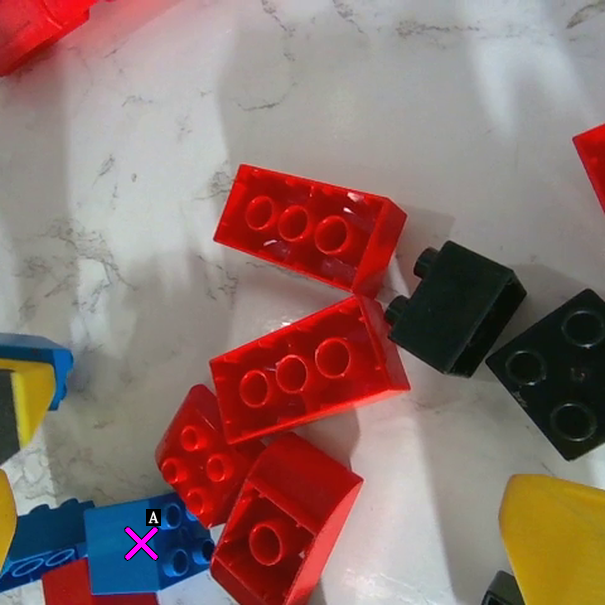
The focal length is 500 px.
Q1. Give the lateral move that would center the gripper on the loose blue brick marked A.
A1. 43 mm to the left

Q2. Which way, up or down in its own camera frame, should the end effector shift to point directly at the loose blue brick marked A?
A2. Down

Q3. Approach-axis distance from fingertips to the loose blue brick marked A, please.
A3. 58 mm

